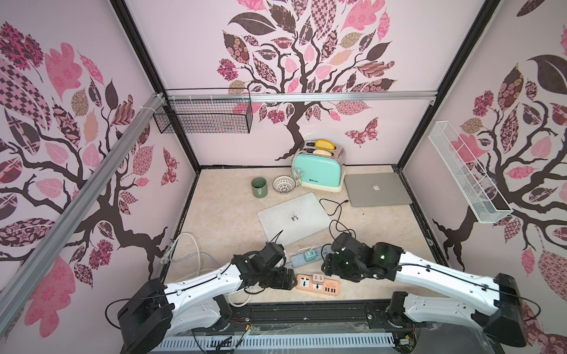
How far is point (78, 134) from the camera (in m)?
0.57
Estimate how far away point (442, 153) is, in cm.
89.1
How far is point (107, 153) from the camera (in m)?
0.66
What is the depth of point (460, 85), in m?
0.86
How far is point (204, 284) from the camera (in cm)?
49.5
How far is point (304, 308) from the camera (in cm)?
78.3
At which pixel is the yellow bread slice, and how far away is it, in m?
(319, 144), 1.072 m
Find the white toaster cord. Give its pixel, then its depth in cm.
(297, 175), 104.5 cm
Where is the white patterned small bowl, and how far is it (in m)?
(283, 184), 1.132 m
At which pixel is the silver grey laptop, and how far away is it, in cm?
(363, 190), 111.5 cm
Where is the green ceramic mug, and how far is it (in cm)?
(259, 185), 107.7 cm
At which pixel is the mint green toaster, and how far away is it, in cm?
(321, 168), 102.2 cm
